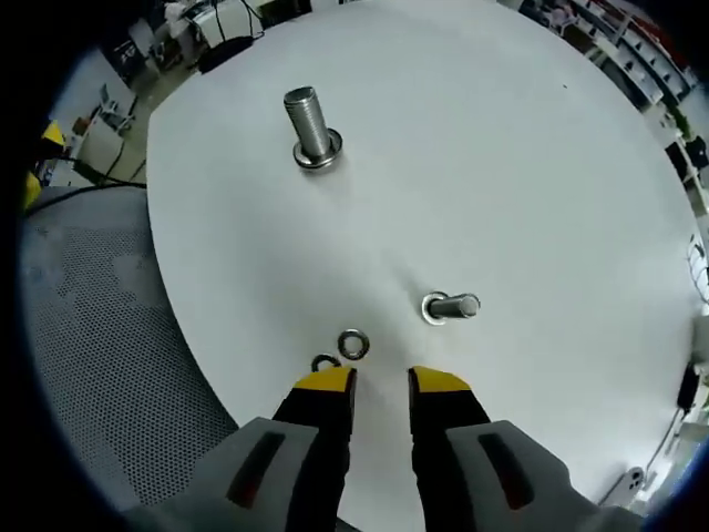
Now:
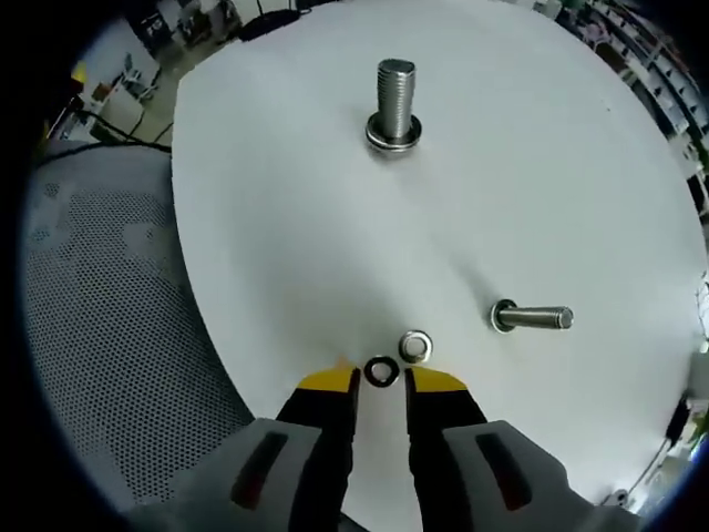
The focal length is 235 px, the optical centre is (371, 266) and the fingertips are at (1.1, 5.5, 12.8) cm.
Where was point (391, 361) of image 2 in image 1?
[333, 359]
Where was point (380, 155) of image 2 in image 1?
[308, 172]
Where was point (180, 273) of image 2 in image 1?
[163, 297]
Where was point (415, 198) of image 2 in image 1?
[342, 207]
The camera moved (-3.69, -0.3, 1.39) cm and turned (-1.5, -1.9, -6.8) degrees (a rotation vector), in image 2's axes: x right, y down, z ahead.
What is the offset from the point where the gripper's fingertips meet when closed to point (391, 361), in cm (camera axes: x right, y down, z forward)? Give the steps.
In image 1: (333, 359)
Lens distortion: too large to triangulate
Depth ≈ 12.4 cm
Right of the camera ≈ 1.1 cm
Down from the camera ≈ 5.4 cm
From the fingertips = (right, down, depth) − fingertips = (1.1, 5.4, 12.4) − (1.1, 5.5, 12.8) = (0.0, -0.1, -0.4) cm
Between the fingers? yes
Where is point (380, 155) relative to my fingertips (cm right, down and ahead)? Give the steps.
In image 1: (308, 172)
Lens distortion: too large to triangulate
Depth ≈ 14.8 cm
Right of the camera ≈ 0.6 cm
Down from the camera ≈ -7.5 cm
From the fingertips = (right, down, depth) − fingertips = (0.6, -7.5, 14.8) − (1.1, 5.5, 12.8) = (-0.5, -13.0, 2.0) cm
Between the fingers? no
